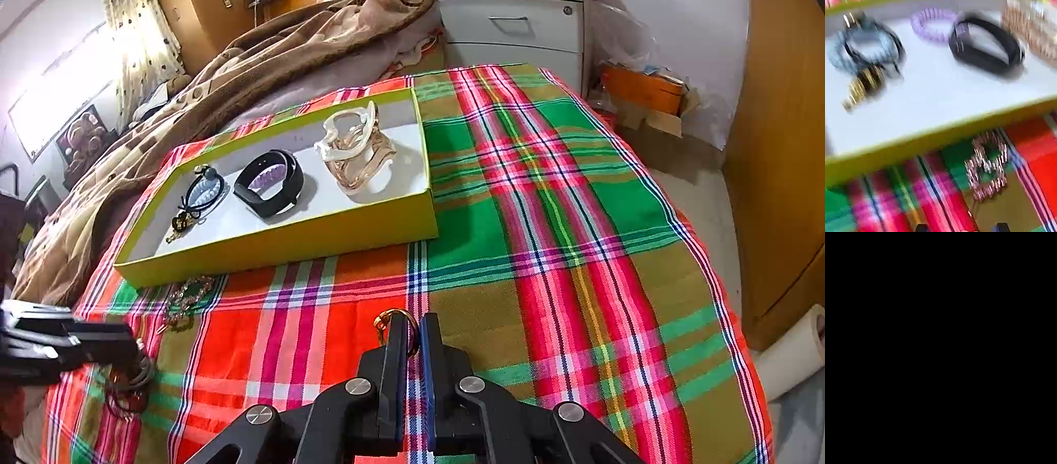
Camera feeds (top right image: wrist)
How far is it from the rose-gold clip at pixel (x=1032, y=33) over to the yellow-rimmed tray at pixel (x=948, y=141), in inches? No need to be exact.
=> Roughly 6 in
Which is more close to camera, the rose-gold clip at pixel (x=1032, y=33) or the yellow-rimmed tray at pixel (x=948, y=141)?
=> The yellow-rimmed tray
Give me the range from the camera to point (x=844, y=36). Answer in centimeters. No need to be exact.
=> Roughly 20 cm
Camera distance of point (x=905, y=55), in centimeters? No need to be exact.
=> Roughly 21 cm
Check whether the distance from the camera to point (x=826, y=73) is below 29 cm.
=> Yes
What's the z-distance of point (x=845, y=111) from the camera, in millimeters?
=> Roughly 168 mm
